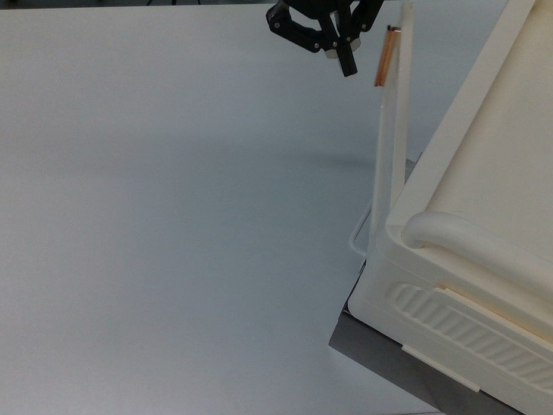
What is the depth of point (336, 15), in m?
0.530
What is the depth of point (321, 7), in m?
0.505
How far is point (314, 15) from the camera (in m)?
0.515
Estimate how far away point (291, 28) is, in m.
0.520
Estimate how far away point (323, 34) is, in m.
0.529
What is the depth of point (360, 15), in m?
0.538
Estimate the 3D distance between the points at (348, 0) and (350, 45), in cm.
5.4
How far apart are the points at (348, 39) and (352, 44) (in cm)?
1.2
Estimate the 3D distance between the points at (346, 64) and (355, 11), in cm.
5.3
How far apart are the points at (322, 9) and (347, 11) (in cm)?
2.5
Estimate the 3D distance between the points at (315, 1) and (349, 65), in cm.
8.6
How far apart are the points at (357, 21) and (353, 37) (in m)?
0.016
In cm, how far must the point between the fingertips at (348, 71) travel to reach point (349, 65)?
1.8
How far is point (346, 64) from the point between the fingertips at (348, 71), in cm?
1.8
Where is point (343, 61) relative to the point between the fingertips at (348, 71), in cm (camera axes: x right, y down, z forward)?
-0.7, -0.5, -2.2
